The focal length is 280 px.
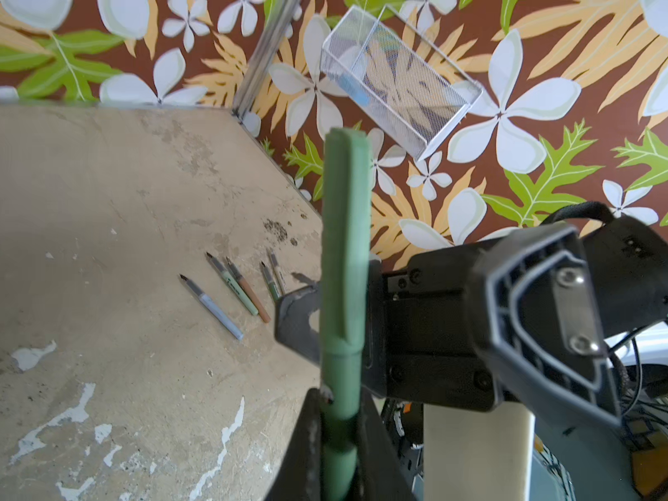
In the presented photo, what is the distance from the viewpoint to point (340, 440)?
0.257ft

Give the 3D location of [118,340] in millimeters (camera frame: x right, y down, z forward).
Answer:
(-247, 96, 326)

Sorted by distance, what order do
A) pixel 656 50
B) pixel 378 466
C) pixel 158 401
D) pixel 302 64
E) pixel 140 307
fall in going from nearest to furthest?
1. pixel 378 466
2. pixel 158 401
3. pixel 140 307
4. pixel 656 50
5. pixel 302 64

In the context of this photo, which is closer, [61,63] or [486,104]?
[61,63]

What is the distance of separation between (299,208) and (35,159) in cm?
44.1

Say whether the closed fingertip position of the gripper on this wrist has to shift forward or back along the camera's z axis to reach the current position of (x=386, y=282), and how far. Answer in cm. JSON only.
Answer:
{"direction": "forward", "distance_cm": 6.2}

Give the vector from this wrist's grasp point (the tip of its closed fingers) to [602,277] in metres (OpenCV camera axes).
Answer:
(0.148, -0.036, 0.059)

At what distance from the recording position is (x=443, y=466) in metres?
0.125

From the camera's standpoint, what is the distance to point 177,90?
619mm

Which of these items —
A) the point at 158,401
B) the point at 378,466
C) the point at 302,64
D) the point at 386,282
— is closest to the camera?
the point at 378,466

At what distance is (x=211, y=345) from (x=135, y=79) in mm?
499

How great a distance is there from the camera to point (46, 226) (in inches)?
13.52

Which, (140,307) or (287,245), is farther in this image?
(287,245)

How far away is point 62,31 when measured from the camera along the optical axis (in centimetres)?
40.9

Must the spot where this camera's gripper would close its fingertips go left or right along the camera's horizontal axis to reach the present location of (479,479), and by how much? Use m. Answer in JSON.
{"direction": "right", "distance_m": 0.059}

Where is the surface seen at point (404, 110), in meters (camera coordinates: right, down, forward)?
(0.154, -0.287, 0.608)

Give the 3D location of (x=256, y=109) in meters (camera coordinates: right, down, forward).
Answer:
(-0.217, -0.373, 0.793)

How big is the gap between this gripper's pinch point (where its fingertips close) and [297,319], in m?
0.031

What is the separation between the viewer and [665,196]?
46.4cm

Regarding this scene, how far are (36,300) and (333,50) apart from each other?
0.567 m

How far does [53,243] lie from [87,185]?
0.337 ft

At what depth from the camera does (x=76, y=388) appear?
0.933 feet

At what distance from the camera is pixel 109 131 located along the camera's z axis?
47.4cm

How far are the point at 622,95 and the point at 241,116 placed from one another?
0.818 meters

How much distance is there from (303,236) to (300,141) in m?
0.277

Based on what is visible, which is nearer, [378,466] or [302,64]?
[378,466]

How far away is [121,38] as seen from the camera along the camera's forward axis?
0.470 metres
